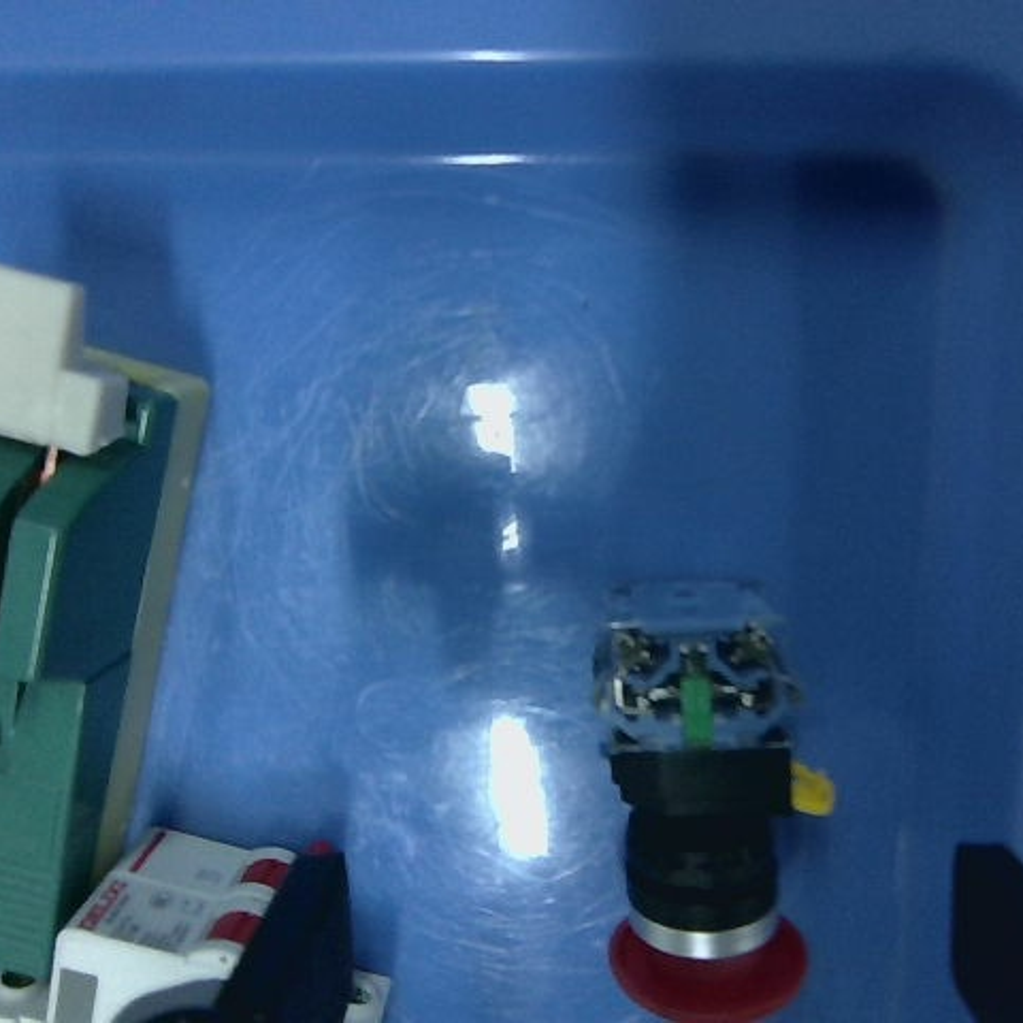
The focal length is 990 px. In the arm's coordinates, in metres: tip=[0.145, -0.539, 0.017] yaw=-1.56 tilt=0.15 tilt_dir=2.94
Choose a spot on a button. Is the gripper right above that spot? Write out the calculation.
Button: at (657, 960)
Where the gripper would land: (642, 868)
Offset right in the picture: about 0.003 m
Offset up in the picture: about -0.017 m
Picture right, in the arm's axes = (cos(yaw), sin(yaw)) = (cos(-1.56), sin(-1.56)) = (0.011, -1.000)
Picture up, in the arm's axes = (-sin(yaw), cos(yaw)) = (1.000, 0.011)
Move = offset right * picture right + offset up * picture up = 0.003 * (0.011, -1.000) + (-0.017) * (1.000, 0.011) = (-0.017, -0.003) m
Target = tip + move = (0.145, -0.539) + (-0.017, -0.003) = (0.128, -0.542) m
Length of the move = sqrt((-0.017)^2 + (-0.003)^2) = 0.017 m
Lined up (within 0.02 m)? 0.017 < 0.02, so yes
